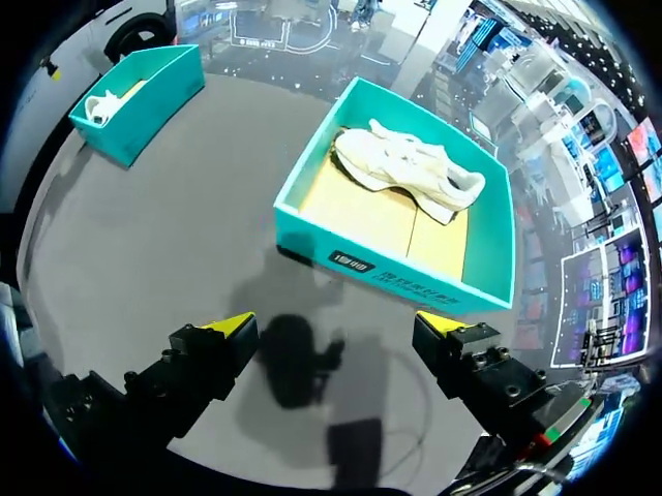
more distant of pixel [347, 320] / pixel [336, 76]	pixel [336, 76]
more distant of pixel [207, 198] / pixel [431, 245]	pixel [431, 245]
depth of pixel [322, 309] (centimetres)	33
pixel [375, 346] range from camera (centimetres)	32
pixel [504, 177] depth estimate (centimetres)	35
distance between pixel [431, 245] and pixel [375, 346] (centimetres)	22
